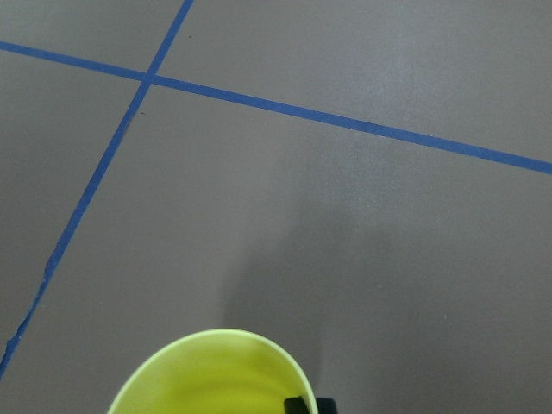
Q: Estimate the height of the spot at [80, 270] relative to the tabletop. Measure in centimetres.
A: 0.0 cm
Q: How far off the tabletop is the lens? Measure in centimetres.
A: 31.0 cm
